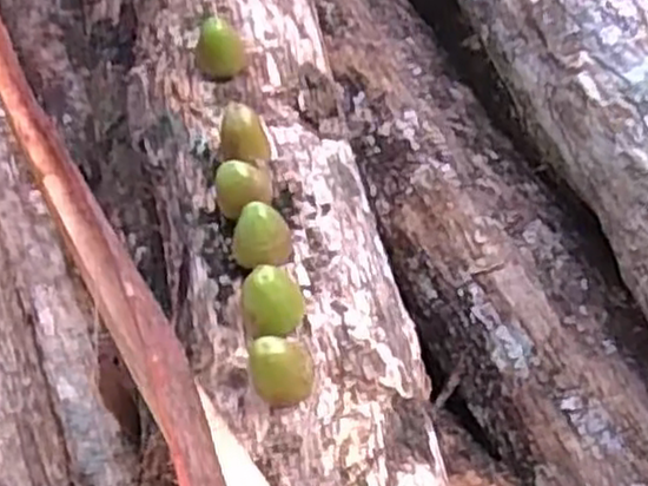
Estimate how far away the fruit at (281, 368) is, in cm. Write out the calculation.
Opposite edges: (280, 337), (280, 408)
Physical size ≈ 5.0 cm
Size in the image = 408 - 337 = 71 px
Focal length ≈ 870 px
Distance = focal length * physical size / size in the image = 870 * 5.0 / 71 = 61.3 cm
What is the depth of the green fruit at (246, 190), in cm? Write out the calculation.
Opposite edges: (234, 159), (234, 221)
Physical size ≈ 4.7 cm
Size in the image = 221 - 159 = 62 px
Distance = focal length * physical size / size in the image = 870 * 4.7 / 62 = 66.0 cm
